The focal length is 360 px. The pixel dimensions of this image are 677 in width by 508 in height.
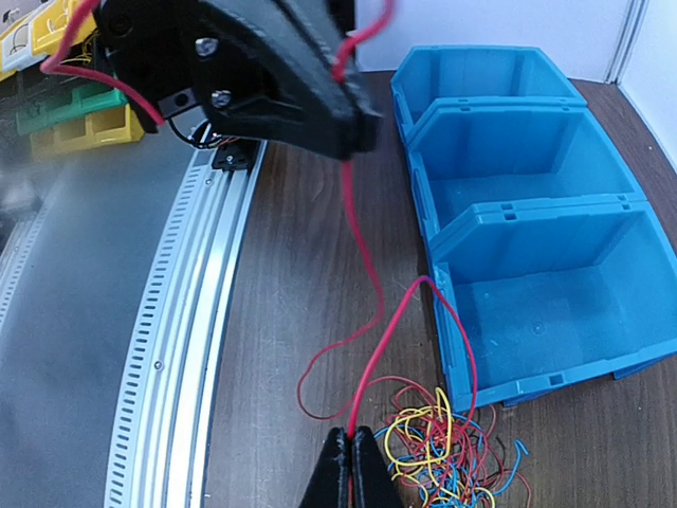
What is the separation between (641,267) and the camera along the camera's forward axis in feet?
0.931

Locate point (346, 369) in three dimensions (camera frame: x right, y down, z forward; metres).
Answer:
(0.003, 0.118, 0.345)

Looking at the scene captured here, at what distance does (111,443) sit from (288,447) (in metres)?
0.219

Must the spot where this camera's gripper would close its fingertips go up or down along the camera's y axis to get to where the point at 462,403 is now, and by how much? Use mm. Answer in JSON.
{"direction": "down", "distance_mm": 67}

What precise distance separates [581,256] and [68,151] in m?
0.940

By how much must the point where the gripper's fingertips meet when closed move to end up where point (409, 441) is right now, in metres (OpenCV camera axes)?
(0.058, 0.116, 0.195)

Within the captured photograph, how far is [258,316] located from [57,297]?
0.350 metres

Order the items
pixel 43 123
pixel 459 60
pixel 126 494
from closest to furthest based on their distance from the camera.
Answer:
1. pixel 126 494
2. pixel 459 60
3. pixel 43 123

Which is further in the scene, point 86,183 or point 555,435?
point 86,183

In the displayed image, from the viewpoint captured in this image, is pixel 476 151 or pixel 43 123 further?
pixel 43 123

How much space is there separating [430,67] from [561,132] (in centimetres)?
20.8

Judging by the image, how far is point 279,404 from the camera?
333 millimetres

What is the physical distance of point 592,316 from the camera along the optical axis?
332 millimetres

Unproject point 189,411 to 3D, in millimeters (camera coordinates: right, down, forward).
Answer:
(-165, 171, 335)

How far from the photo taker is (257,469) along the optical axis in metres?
0.299

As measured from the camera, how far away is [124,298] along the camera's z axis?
41.6 centimetres

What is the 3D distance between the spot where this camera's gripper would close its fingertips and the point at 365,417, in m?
0.249

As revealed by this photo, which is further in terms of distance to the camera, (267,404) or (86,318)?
(86,318)

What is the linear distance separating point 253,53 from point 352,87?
0.029m

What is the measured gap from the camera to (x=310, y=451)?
0.306 m

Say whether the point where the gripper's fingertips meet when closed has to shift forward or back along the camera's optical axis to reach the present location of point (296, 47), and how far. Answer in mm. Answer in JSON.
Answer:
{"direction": "back", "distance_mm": 19}

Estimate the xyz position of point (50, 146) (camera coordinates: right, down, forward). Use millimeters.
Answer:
(-668, -239, 603)

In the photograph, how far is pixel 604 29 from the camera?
20.04 inches

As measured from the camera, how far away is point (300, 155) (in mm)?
513

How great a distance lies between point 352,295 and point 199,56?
1.042ft

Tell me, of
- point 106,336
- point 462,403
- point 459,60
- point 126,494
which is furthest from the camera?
point 459,60

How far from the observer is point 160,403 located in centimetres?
34.1
